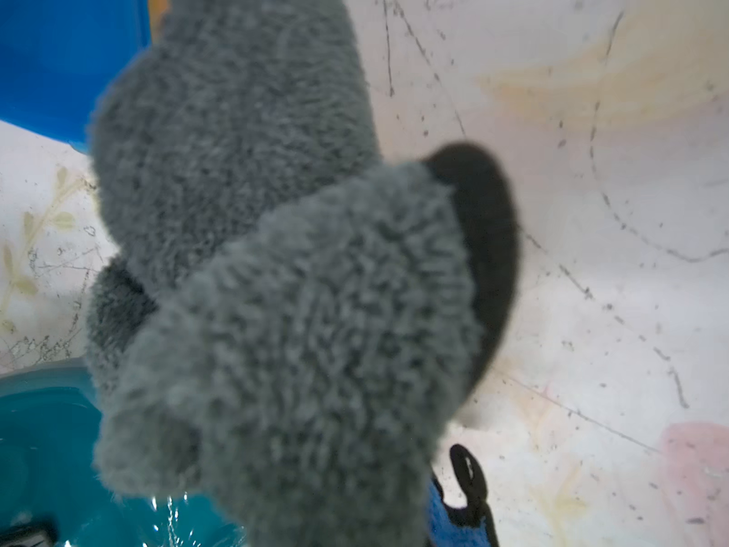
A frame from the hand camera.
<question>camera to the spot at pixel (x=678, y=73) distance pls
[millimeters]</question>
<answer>Roughly 142 millimeters.</answer>
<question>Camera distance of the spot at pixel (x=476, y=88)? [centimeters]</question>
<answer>Looks like 15.7 centimeters.</answer>
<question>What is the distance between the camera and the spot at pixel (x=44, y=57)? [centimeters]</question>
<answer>It's 11.9 centimeters away.</answer>
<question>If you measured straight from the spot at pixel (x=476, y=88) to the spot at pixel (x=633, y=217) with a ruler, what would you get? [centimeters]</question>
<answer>My estimate is 9.4 centimeters.</answer>
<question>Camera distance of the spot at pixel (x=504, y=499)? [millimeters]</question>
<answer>I'd say 184 millimeters.</answer>
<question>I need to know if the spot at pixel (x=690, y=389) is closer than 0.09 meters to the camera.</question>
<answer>No.</answer>
